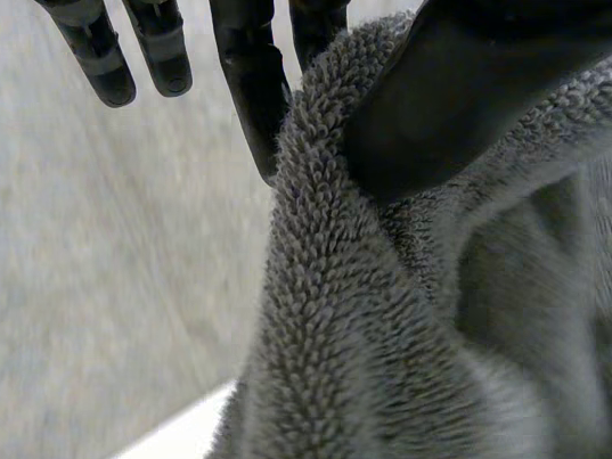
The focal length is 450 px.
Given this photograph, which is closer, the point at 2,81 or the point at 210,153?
the point at 2,81

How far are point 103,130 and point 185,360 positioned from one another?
1.237 ft

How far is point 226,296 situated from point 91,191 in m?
0.27

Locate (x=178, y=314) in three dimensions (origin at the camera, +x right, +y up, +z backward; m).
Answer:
(-0.202, -0.135, -0.710)

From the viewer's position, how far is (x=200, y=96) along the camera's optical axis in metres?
0.74

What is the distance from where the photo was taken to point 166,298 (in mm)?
702

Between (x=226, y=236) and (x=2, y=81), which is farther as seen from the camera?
(x=226, y=236)

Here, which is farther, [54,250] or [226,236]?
[226,236]

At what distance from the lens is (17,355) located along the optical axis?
0.59m

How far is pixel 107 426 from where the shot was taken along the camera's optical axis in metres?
0.65

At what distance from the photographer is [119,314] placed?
66.4cm

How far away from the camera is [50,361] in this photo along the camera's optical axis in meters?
0.61

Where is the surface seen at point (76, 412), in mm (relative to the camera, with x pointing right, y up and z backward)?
(-322, -258, -628)

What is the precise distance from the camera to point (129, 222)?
0.68 m

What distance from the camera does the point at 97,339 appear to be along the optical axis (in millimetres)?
646

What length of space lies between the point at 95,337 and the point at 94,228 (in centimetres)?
15.8

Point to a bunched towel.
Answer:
[396,376]

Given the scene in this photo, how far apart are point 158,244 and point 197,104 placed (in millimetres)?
242
